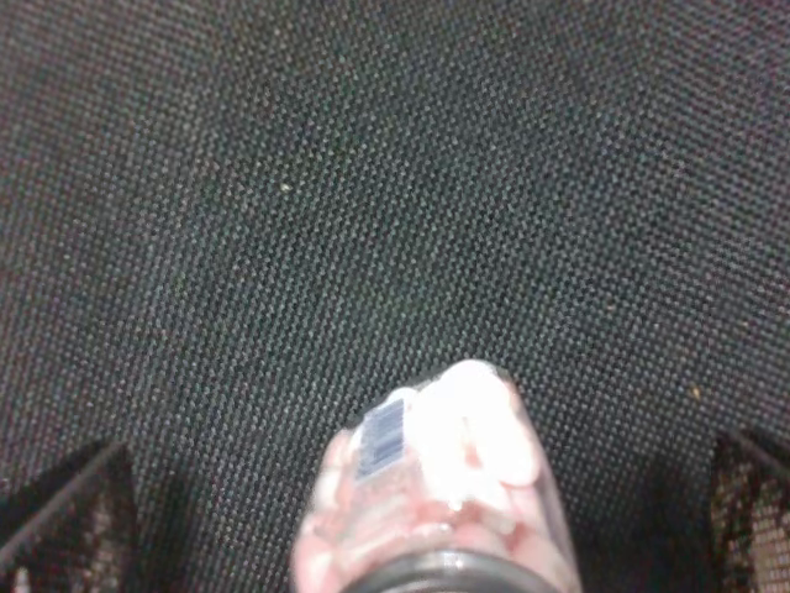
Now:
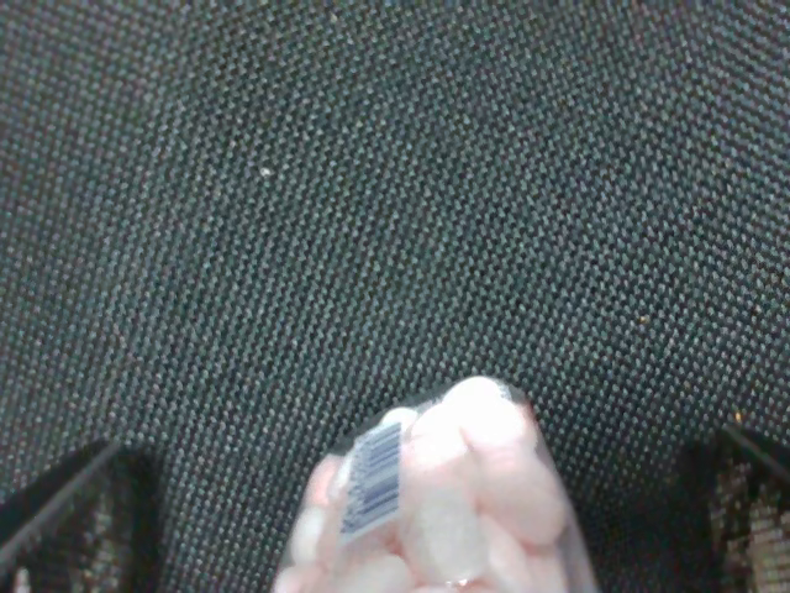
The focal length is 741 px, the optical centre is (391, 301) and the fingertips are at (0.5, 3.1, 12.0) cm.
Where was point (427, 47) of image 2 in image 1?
[420, 81]
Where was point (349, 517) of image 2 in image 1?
[363, 467]
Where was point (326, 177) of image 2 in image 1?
[337, 191]
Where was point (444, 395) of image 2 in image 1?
[441, 375]
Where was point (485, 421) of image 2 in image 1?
[477, 396]
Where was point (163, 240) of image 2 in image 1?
[199, 246]
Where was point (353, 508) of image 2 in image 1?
[365, 461]
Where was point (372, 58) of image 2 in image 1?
[374, 91]
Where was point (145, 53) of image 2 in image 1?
[183, 90]
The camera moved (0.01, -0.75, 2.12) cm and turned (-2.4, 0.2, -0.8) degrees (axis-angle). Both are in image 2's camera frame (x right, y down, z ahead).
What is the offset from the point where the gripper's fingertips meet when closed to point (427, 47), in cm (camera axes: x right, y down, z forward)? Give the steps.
Same point in image 1: (420, 81)
Lens distortion: small
Corrected for the turn = (420, 81) rotated by (2.4, -0.2, 0.8) degrees = (421, 47)
Parallax in x = 421 - 427 = -6 px, too small to triangulate
Depth ≈ 12.3 cm
Right of the camera = (x - centre x) × depth / focal length = (427 - 391) × 12.3 / 741 = 0.6 cm
Down from the camera = (y - centre y) × depth / focal length = (47 - 301) × 12.3 / 741 = -4.2 cm
From the fingertips = (right, down, depth) - fingertips = (0.6, -4.2, 12.3) - (0.5, 3.1, 12.0) = (0.1, -7.3, 0.3) cm
Would the fingertips close on that exact spot? no
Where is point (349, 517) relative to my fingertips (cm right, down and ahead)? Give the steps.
Same point in image 1: (363, 467)
Lens distortion: small
Corrected for the turn = (363, 467) rotated by (2.4, -0.2, 0.8) degrees = (359, 434)
Parallax in y = 434 - 517 = -83 px
Pixels from centre = 434 - 301 = 133 px
Depth = (focal length × move down - pixels from centre × move ahead) / parallax = (741 × (-0.75) - 133 × 2.12) / (-83) = (-555.75 - 281.96) / (-83) = -837.71 / (-83) = 10.1 cm
Right of the camera = (x - centre x) × depth / focal length = (349 - 391) × 10.1 / 741 = -0.6 cm
Down from the camera = (y - centre y) × depth / focal length = (517 - 301) × 10.1 / 741 = 2.9 cm
From the fingertips = (right, down, depth) - fingertips = (-0.6, 2.9, 10.1) - (0.5, 3.1, 12.0) = (-1.1, -0.2, -1.9) cm
Would the fingertips close on that exact spot? yes
